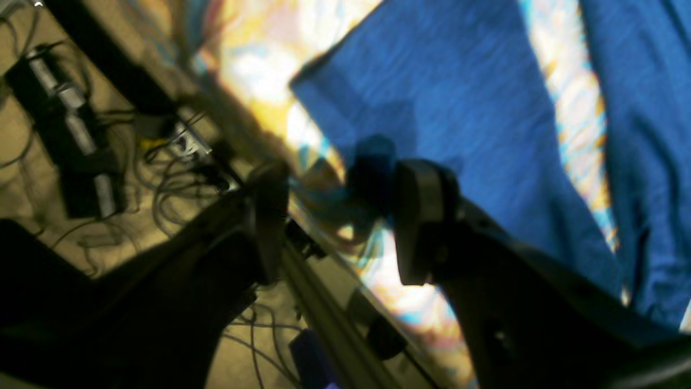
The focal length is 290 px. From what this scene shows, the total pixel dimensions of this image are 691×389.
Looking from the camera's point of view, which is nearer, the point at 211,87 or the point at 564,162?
the point at 211,87

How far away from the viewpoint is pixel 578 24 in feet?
0.549

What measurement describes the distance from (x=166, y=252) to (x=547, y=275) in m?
0.083

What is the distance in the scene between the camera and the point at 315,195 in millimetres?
121

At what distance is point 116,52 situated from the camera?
1.981 ft

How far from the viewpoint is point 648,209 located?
261mm

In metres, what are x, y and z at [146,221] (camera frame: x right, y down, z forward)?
(-0.493, 0.059, 0.703)

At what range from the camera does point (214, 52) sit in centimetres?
9.4

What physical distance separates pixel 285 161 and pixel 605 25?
0.213 metres

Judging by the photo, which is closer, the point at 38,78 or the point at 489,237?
the point at 489,237

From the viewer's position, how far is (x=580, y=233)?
0.714 feet

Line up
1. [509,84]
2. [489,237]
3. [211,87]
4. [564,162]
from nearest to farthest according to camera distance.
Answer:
[489,237]
[211,87]
[509,84]
[564,162]

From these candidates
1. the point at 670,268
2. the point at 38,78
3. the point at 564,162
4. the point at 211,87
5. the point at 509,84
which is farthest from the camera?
the point at 38,78

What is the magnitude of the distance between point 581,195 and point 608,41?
0.100 meters

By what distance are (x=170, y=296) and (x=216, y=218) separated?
2.6 centimetres

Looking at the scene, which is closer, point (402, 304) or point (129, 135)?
point (402, 304)

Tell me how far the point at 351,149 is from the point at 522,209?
0.125 meters

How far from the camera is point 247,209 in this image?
84mm

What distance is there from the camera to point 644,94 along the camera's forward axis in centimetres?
21.5

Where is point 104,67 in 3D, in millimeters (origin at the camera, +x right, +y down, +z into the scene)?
(-515, -272, 605)

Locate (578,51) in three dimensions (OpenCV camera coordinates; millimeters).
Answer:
(135, -87, 172)

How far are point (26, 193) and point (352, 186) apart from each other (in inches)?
32.88

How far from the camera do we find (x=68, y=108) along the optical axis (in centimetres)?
60.0
